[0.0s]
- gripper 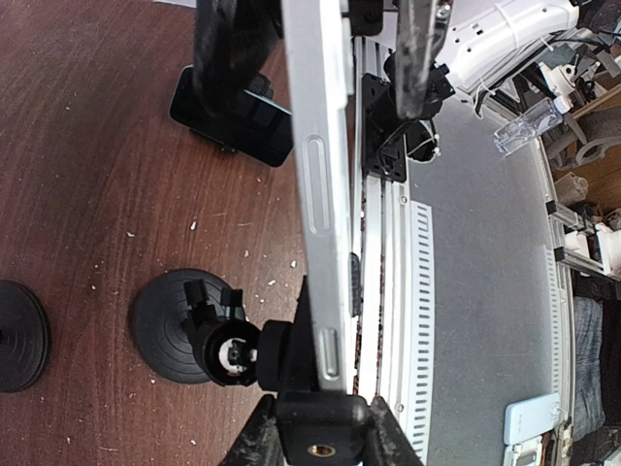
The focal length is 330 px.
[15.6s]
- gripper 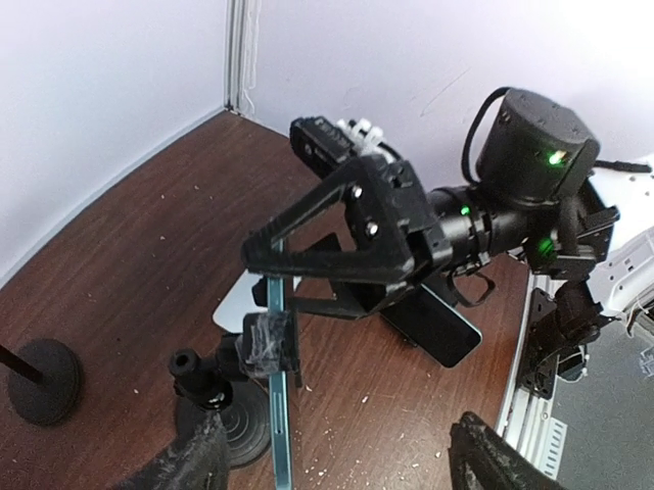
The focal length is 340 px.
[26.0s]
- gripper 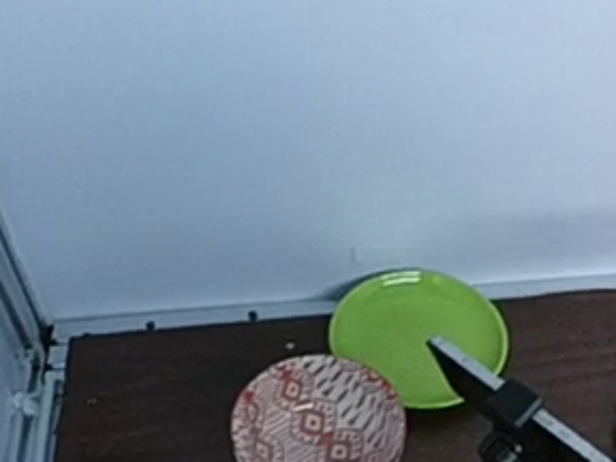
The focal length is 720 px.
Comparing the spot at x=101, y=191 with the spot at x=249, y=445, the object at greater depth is the spot at x=101, y=191.
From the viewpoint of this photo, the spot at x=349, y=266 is 66 cm away.
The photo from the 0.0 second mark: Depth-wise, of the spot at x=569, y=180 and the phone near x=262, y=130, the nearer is the phone near x=262, y=130.
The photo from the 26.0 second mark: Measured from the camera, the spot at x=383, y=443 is 49 cm away.
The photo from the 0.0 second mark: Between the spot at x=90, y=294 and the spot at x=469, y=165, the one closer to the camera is the spot at x=90, y=294.
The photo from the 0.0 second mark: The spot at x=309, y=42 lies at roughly 5 cm from the camera.
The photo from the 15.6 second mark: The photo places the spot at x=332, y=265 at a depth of 16 cm.
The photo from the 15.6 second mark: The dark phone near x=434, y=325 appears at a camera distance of 40 cm.
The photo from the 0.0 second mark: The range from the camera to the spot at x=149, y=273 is 30 cm.
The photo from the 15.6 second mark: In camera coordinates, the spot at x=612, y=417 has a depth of 41 cm.
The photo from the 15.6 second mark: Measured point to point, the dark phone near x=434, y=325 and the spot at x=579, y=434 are 32 cm apart.
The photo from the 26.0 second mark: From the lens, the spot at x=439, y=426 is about 55 cm away.
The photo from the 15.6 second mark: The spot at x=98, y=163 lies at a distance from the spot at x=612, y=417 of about 99 cm.
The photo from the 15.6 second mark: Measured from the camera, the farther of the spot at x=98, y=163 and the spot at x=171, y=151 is the spot at x=171, y=151.
